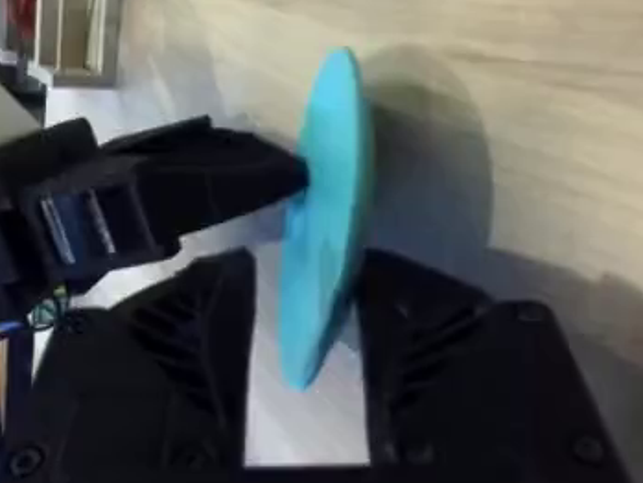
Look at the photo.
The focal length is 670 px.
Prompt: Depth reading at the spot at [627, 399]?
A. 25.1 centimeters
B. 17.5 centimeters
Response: B.

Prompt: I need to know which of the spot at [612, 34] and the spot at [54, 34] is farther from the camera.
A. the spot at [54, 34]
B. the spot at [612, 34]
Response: A.

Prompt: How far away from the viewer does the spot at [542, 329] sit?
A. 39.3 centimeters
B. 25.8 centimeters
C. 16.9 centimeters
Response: C.

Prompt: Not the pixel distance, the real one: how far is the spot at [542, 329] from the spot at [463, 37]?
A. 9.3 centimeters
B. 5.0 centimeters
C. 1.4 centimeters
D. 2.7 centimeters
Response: A.

